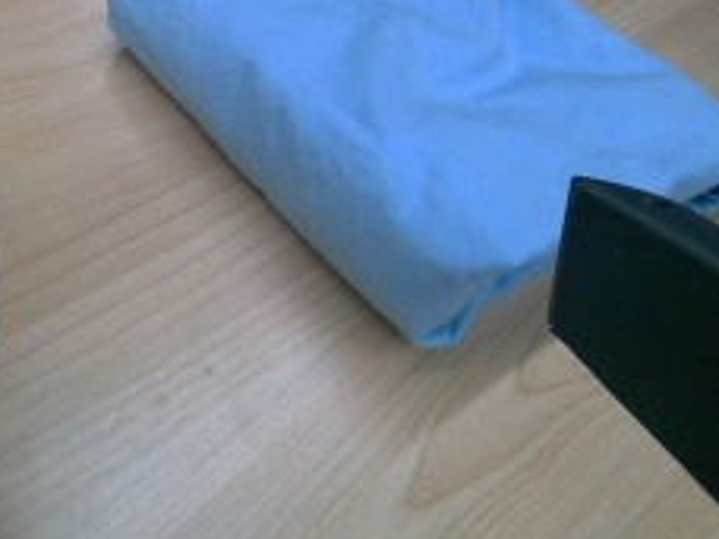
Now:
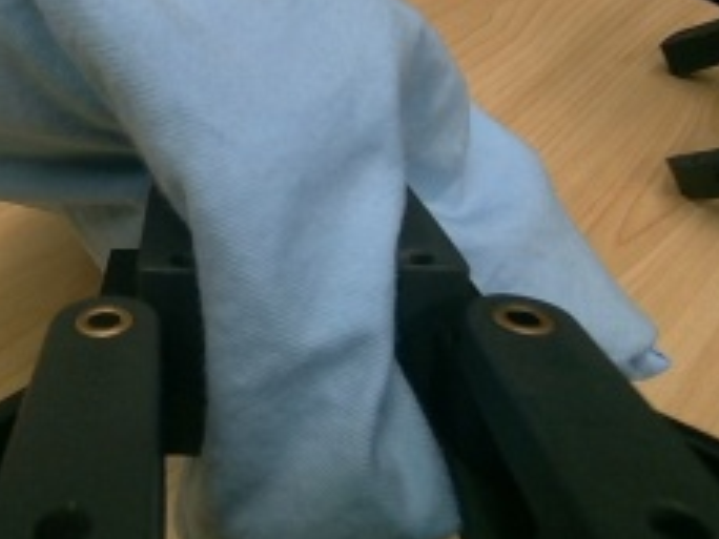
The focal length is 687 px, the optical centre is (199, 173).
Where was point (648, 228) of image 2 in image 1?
out of view
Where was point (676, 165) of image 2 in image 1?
out of view
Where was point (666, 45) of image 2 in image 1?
out of view
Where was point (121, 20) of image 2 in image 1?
out of view
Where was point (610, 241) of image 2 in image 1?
out of view
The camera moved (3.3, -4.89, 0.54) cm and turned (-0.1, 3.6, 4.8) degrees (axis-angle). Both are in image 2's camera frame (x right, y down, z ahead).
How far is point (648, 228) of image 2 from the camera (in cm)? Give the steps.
In image 1: out of view, so can't triangulate
Depth ≈ 30.7 cm
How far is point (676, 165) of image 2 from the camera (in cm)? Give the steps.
In image 1: out of view, so can't triangulate
Depth ≈ 30.9 cm
